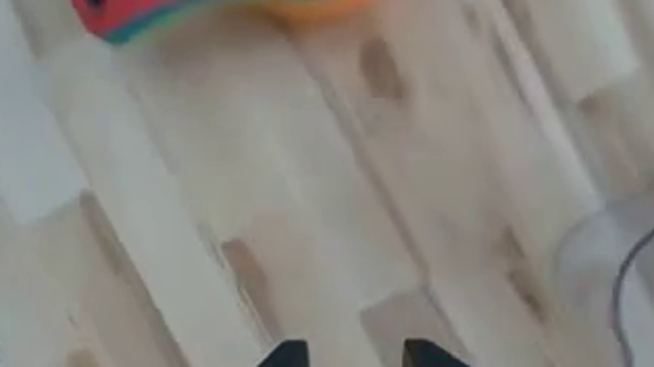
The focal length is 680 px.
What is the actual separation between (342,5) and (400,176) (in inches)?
3.44

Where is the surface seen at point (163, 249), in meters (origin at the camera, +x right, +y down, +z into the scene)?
(-0.084, 0.034, 0.343)

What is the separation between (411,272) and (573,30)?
13.9cm

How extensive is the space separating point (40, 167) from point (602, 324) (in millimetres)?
296

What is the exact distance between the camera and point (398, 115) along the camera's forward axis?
1.114 ft

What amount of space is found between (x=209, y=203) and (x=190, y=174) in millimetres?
17

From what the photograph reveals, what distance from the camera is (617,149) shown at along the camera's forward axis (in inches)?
13.25

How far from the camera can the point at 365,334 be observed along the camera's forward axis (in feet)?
1.118

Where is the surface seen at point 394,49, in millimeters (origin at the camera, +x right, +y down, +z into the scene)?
(33, -65, 339)

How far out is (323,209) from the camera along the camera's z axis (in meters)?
0.341

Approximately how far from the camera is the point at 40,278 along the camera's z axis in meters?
0.345

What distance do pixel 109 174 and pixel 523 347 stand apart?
22.8 centimetres

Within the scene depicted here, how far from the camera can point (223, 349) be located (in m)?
0.343

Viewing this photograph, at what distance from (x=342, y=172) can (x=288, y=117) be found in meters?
0.038

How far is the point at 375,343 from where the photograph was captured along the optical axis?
1.118ft

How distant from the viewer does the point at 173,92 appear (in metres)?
0.342

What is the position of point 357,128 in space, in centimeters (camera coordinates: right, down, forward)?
(1.5, -2.7, 34.0)

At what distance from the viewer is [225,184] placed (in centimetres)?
34.2
